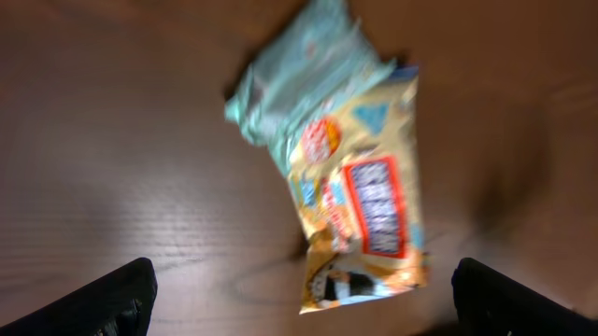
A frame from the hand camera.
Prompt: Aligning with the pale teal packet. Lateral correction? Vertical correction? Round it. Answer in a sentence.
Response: Centering the claw on the pale teal packet means moving it 1 cm to the right and 4 cm up.

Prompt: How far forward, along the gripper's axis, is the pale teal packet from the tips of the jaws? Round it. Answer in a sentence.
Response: Along where the gripper points, the separation between its tips and the pale teal packet is 15 cm.

